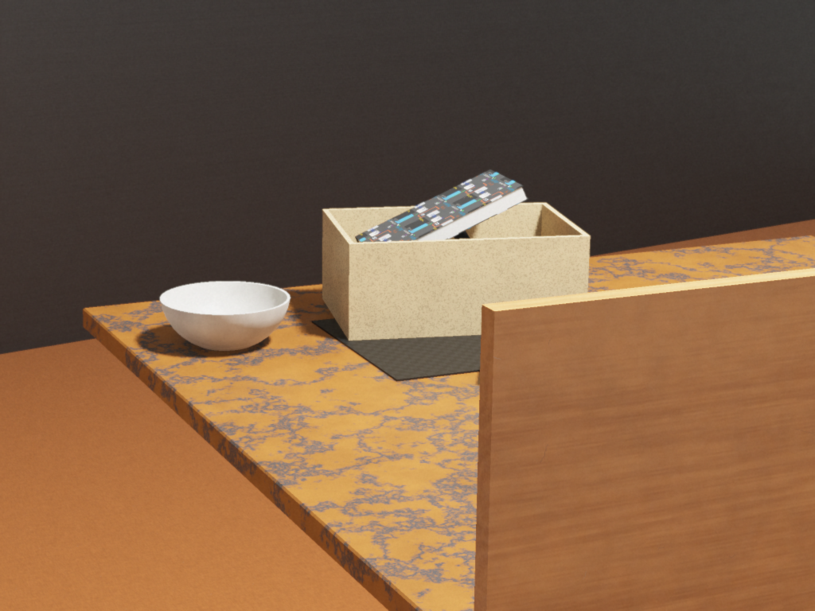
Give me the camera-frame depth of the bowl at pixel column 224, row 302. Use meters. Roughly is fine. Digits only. 2.3
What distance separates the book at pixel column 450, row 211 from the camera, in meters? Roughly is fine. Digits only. 2.3
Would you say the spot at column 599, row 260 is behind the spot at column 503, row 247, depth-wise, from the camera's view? Yep.
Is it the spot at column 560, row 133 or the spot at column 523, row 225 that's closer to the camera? spot at column 523, row 225
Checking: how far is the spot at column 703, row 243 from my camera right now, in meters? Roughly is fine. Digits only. 6.6
